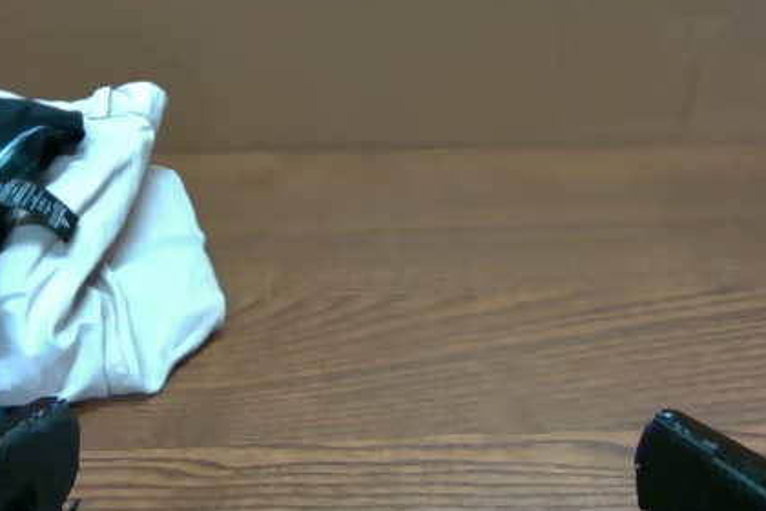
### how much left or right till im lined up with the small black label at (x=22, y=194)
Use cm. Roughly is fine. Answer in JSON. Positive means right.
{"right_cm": -18}

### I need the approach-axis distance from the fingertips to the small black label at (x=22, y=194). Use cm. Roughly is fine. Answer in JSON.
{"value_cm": 22}

